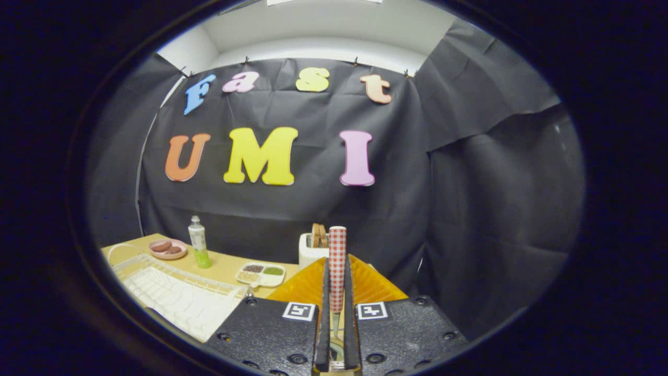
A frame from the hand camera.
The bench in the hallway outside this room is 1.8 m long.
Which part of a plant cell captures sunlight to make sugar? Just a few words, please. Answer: The chloroplast
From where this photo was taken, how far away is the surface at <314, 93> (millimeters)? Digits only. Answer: 774
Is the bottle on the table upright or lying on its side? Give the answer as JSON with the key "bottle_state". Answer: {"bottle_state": "upright"}
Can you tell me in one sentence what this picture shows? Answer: A fisheye view from a gripper holding something with a red-and-white checkered handle, in front of a table with a bottle and some dishes, with colourful letters spelling "Fast UMI" on a black backdrop.
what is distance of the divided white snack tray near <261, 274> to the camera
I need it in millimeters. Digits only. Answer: 478
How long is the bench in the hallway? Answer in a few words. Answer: 1.8 m long
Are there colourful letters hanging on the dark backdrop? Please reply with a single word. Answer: Yes
